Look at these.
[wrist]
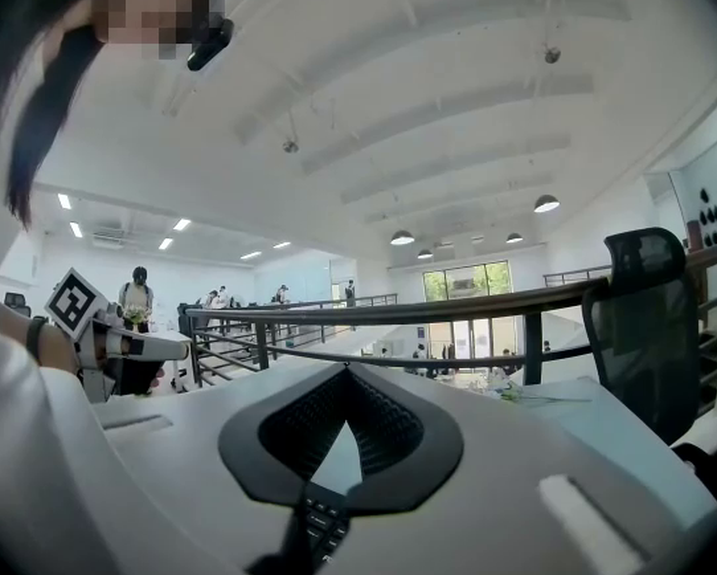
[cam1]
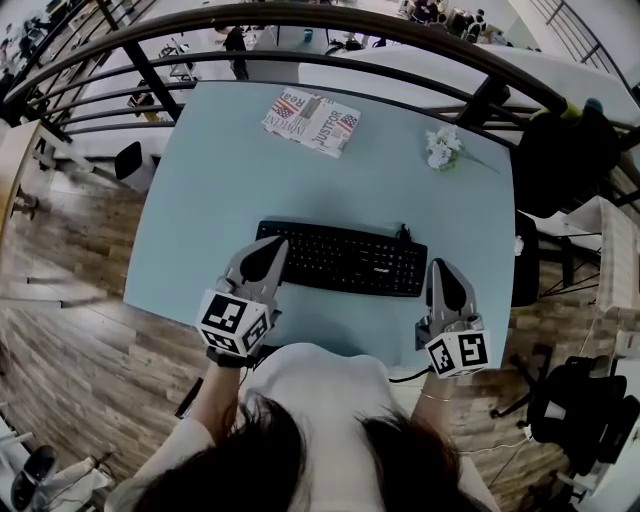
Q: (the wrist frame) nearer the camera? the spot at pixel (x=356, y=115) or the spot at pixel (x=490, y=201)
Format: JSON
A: {"estimate": "spot at pixel (x=356, y=115)"}
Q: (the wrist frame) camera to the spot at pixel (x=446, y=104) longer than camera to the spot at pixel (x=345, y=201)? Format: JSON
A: {"estimate": false}
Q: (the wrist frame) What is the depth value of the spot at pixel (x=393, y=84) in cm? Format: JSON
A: {"estimate_cm": 184}
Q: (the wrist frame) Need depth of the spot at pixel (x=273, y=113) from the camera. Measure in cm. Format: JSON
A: {"estimate_cm": 197}
